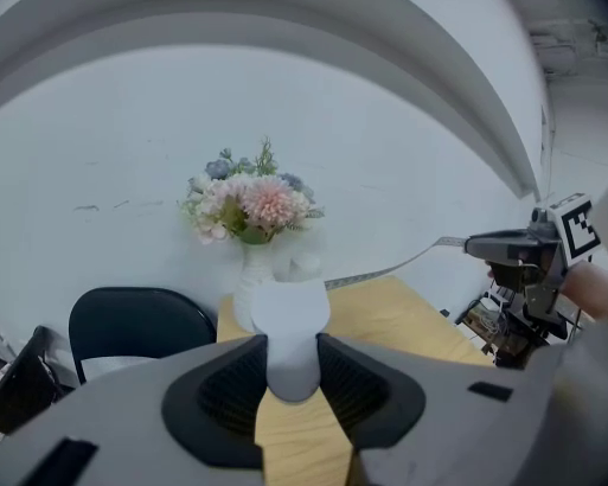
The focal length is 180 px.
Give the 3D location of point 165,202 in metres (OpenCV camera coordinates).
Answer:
(-0.289, -0.089, 0.309)

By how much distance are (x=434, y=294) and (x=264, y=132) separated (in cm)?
107.6

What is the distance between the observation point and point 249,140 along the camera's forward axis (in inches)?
13.04

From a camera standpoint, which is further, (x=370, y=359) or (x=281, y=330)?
(x=281, y=330)

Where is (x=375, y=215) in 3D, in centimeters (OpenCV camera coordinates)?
(21.0, -8.2, 51.3)

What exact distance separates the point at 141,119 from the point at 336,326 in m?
0.613

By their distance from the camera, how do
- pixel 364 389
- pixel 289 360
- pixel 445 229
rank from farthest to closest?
pixel 445 229 > pixel 289 360 > pixel 364 389

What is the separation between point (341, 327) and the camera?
387 millimetres

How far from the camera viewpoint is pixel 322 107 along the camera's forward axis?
1.168ft

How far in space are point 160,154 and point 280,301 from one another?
37.8 cm

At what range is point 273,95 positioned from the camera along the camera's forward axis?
31.2 centimetres

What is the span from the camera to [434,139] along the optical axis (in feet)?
1.640

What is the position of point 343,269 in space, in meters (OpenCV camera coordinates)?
(0.121, 0.082, 0.543)

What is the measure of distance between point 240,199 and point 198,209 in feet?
0.186

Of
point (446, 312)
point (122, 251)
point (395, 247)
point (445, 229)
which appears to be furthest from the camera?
point (446, 312)

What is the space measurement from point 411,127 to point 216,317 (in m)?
0.799

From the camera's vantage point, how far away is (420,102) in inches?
17.06

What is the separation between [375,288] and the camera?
545 millimetres

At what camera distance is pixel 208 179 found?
9.37 inches

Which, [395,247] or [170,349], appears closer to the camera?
[170,349]

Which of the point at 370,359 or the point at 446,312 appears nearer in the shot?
the point at 370,359

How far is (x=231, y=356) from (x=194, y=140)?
38.6cm

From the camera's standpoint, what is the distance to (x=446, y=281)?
2.807 feet
